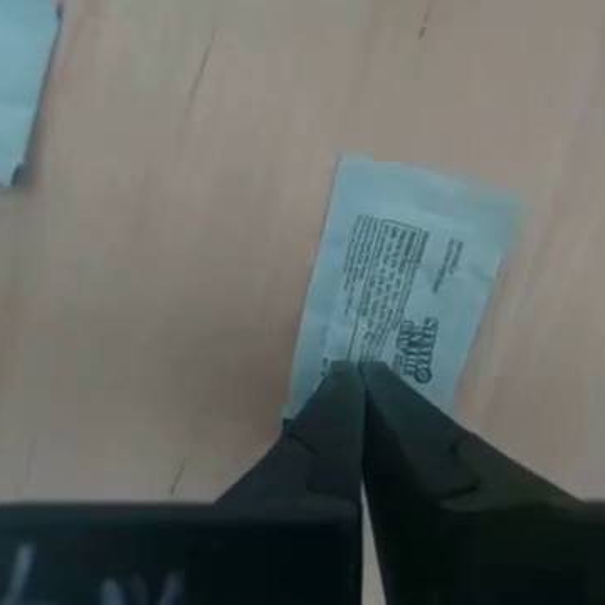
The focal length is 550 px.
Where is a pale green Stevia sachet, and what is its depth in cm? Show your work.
Location: (409, 286)
Edge pixels: (309, 282), (479, 323)
Size in pixels = sqrt((479 - 309)**2 + (323 - 282)**2) = 175 px
Real size ~ 2.9 cm
Distance = focal length * real size / size in pixels = 550 * 2.9 / 175 = 9.1 cm
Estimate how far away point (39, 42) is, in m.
0.076
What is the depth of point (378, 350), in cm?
9.0
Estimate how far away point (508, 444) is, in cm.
9.5
